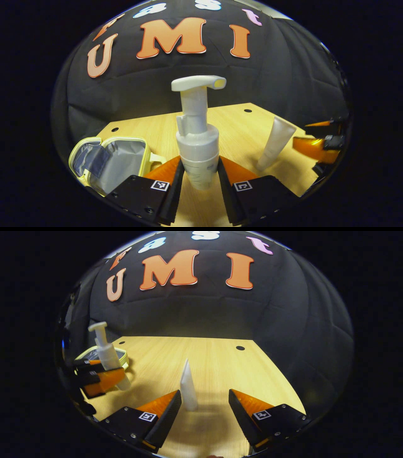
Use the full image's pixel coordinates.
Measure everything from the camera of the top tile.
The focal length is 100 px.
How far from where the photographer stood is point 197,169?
102 mm

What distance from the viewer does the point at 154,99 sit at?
53.2cm

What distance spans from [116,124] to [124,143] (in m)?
0.37

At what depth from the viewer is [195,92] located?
80mm

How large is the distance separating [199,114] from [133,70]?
1.800 feet

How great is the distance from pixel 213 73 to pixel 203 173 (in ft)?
1.88

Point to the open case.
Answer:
[110, 159]

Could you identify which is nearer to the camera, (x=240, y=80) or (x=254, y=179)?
(x=254, y=179)

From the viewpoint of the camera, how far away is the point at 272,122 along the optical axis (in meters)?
0.45

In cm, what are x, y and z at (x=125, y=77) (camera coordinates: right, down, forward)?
(-41.3, -23.5, 39.7)

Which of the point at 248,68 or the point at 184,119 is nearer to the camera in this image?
the point at 184,119

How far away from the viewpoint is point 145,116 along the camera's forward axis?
57.7 cm

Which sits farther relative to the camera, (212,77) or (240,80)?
(240,80)

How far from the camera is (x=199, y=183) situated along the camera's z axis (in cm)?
11.8

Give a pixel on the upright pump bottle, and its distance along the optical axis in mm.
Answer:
(198, 141), 90 mm

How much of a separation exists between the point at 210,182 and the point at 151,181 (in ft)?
0.32

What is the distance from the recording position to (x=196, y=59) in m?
0.47

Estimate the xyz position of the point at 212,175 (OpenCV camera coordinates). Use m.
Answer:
(0.016, 0.094, 0.117)

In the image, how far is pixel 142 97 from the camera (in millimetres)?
501
